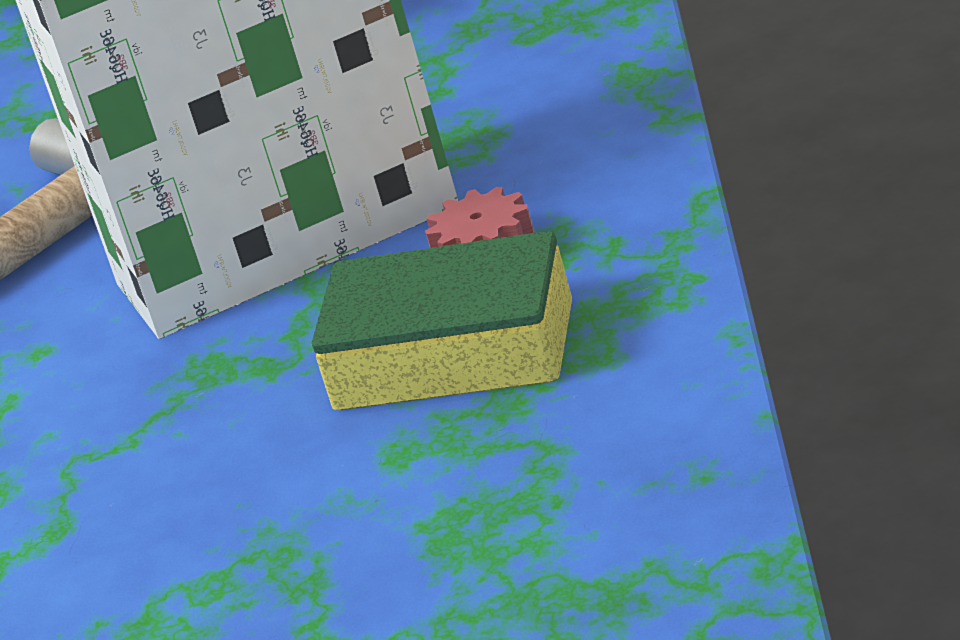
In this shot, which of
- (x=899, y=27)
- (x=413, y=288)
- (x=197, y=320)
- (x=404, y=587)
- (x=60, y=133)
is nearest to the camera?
(x=404, y=587)

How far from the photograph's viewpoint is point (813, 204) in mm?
2891

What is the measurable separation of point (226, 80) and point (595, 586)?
32.3 cm

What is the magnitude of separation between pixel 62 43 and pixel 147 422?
0.557 ft

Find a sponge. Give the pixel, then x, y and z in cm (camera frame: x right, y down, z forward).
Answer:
(443, 321), at (-1.5, 0.1, 136.9)

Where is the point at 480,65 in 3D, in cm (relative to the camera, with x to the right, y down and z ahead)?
(0.0, -12.8, 163.3)

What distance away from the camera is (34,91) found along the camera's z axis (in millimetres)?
1730

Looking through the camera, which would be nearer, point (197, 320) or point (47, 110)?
point (197, 320)

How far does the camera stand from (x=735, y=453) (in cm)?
130.3

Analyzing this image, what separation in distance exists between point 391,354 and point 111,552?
144 mm

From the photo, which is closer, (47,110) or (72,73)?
(72,73)

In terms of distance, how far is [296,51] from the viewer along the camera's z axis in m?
1.45

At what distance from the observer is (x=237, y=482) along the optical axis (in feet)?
4.50

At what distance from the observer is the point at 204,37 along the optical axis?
1.43 metres

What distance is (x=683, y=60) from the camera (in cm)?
158.6

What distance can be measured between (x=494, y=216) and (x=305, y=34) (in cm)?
11.7

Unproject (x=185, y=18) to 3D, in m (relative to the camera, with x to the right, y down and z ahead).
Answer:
(-0.129, -0.132, 1.422)

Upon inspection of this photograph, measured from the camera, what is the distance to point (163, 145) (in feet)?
4.74
